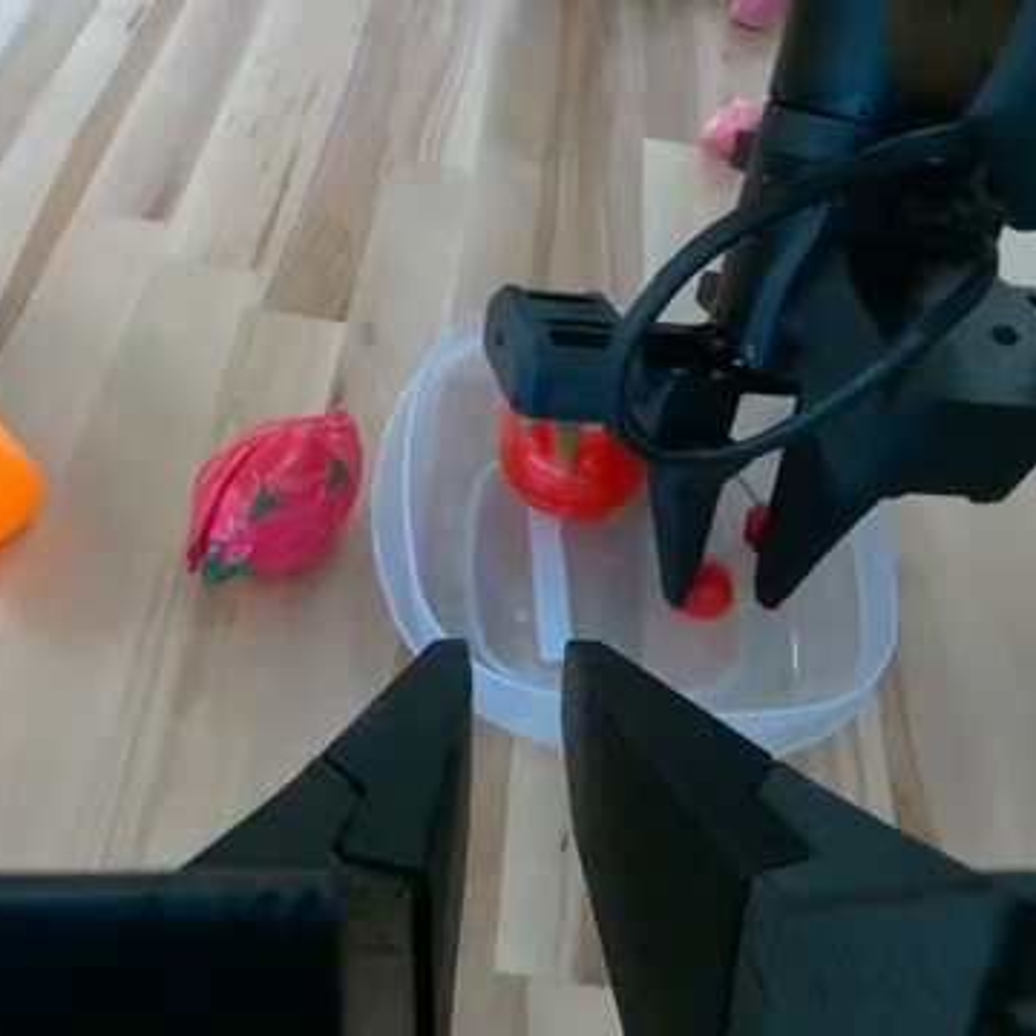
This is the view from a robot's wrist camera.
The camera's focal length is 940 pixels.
Check whether the pink-red dragon fruit at <277, 487> measures more than 3 centimetres from side to side. Format: JSON

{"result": true}

